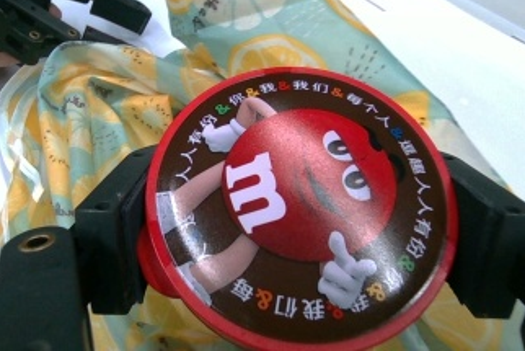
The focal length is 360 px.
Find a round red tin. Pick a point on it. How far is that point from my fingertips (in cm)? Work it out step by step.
Where the fingertips would meet: at (285, 175), depth ≈ 11.2 cm
Round red tin: at (297, 208), depth ≈ 7.5 cm
Ahead = object depth - fingertip depth = 7.5 - 11.2 = -3.7 cm
Right of the fingertips ≈ 0.0 cm
Down from the fingertips ≈ 0.5 cm
Straight-line distance = sqrt(ahead^2 + right^2 + down^2) = sqrt((-3.7)^2 + 0.0^2 + 0.5^2) = 3.7 cm
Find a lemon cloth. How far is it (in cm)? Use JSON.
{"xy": [108, 113], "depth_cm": 18.9}
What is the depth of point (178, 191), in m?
0.076
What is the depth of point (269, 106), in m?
0.086
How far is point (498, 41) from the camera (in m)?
0.271
